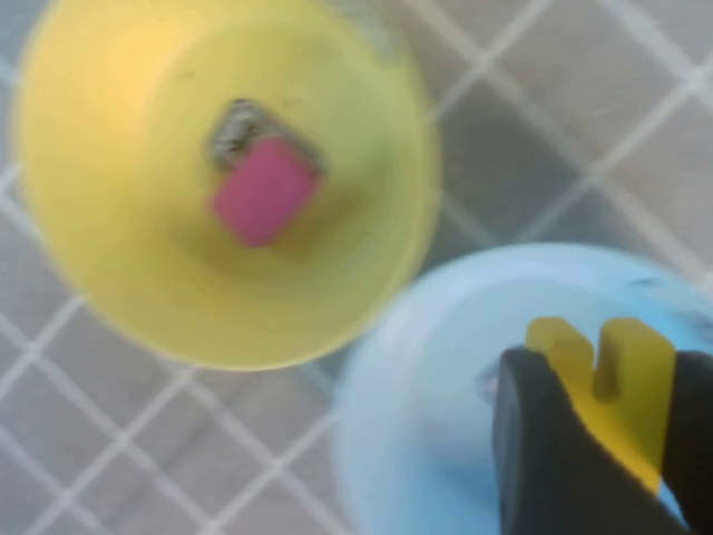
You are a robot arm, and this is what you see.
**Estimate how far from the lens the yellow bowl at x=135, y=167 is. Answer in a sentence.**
Seen from the camera, the yellow bowl at x=135, y=167 lies at a depth of 23 centimeters.

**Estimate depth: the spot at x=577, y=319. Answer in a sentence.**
The distance between the lens and the spot at x=577, y=319 is 20 centimeters.

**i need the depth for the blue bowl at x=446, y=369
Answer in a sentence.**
The z-distance from the camera to the blue bowl at x=446, y=369 is 22 centimeters.

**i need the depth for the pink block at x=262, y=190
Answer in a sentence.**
The pink block at x=262, y=190 is at a depth of 21 centimeters.

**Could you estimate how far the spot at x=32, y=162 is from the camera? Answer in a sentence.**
The spot at x=32, y=162 has a depth from the camera of 20 centimeters.

